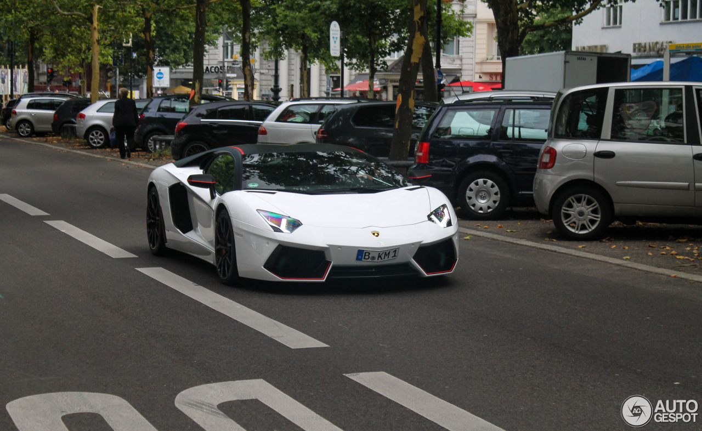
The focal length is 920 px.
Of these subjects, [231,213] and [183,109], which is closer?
[231,213]

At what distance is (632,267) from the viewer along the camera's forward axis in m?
9.04

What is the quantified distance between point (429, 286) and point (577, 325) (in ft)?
5.41

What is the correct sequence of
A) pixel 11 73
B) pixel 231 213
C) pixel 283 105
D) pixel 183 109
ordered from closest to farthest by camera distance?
pixel 231 213 < pixel 283 105 < pixel 183 109 < pixel 11 73

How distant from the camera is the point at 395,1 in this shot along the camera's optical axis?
38.8 m

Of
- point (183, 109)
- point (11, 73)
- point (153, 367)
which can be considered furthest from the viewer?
point (11, 73)

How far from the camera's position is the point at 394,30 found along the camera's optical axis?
40.6 meters

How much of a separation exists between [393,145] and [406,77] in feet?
4.21

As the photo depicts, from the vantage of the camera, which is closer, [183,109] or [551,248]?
[551,248]

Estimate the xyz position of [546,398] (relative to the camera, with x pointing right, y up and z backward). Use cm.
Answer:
(99, -93, -466)

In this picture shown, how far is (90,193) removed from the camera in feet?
52.2

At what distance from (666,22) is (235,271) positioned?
117ft

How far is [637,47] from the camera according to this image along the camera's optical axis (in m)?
40.5

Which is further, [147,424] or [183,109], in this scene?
[183,109]

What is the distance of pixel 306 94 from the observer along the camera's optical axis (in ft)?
174

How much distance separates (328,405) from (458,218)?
8783 millimetres

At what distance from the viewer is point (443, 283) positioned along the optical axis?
7.95m

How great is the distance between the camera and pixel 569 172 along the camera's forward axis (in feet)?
34.4

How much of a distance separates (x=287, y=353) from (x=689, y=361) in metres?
2.41

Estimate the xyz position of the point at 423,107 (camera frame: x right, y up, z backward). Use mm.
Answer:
(1392, 2075, -17547)

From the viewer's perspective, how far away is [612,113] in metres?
10.4

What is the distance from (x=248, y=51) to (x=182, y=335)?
23.7 metres

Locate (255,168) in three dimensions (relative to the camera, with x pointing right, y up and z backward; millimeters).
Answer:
(-835, 409, -7992)
